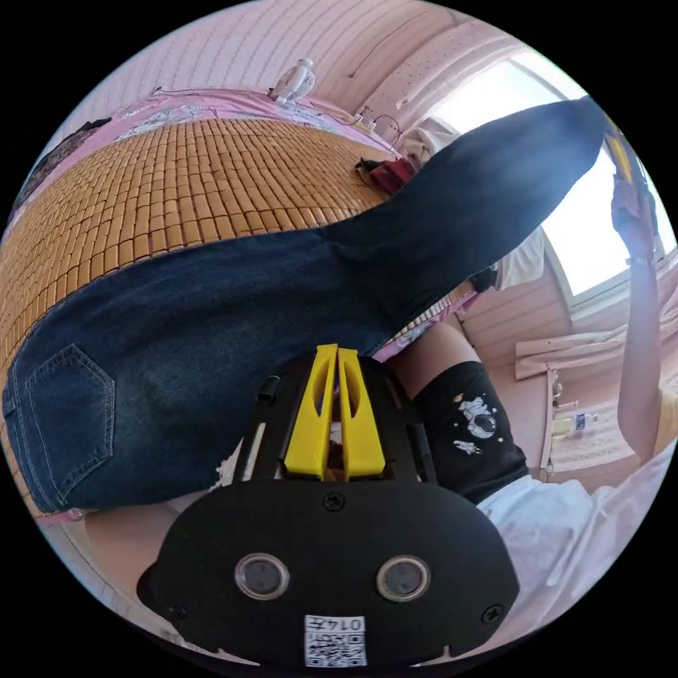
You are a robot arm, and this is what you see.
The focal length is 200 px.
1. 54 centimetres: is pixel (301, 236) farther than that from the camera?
No
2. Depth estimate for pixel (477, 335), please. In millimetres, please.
Around 1420 millimetres.
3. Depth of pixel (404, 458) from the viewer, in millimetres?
62 millimetres, roughly.
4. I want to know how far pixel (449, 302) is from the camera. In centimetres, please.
Around 44.6 centimetres.
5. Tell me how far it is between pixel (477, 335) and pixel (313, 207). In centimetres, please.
About 163.5 centimetres.
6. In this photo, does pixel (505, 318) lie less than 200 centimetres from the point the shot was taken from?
Yes
